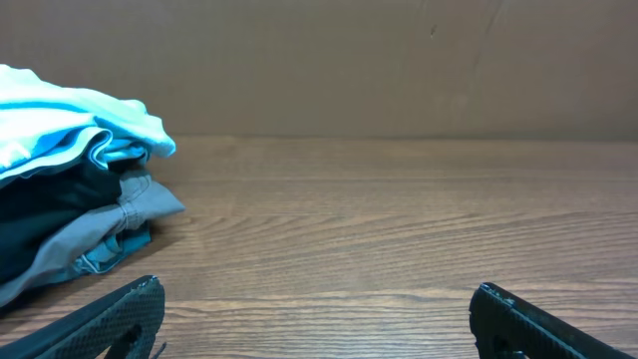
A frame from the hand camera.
[INFO] the black garment seen at column 45, row 200 distance from lens: 9.9 in
[INFO] required lateral move for the grey garment seen at column 147, row 202: left
[INFO] the grey garment seen at column 147, row 202 depth along approach from the jaw tips: 7.7 in
[INFO] hand lateral shift for the black garment seen at column 45, row 200: left: 8.5 in
